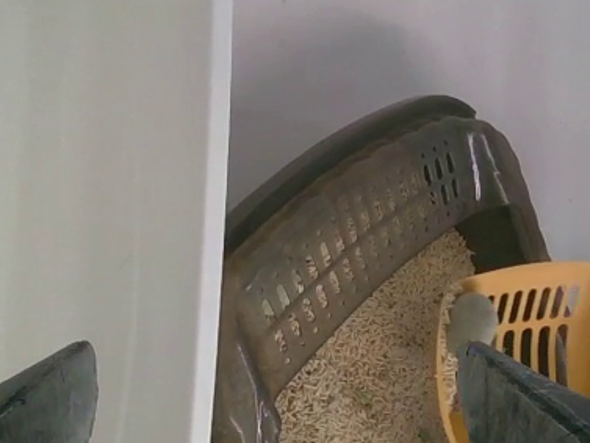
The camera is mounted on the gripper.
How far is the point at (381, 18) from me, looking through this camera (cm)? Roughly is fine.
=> Maybe 40 centimeters.
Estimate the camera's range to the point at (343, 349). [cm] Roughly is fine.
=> Close to 35 centimeters.
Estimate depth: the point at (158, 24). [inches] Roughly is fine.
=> I'd estimate 10 inches.
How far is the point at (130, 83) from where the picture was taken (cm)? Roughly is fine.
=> It's 26 centimeters away.
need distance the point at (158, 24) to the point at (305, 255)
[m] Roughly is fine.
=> Roughly 0.11 meters in a straight line.
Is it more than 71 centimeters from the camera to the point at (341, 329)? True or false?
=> False
